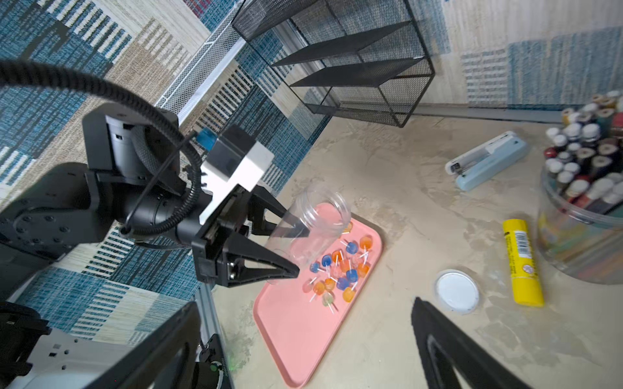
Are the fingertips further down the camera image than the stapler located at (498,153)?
yes
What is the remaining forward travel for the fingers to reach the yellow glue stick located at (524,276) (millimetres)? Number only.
132
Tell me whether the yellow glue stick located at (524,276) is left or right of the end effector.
right
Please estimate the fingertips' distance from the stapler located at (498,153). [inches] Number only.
15.8
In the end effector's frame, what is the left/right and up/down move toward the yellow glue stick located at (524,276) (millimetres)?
right: 258, down: 113
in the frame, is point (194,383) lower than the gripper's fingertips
yes
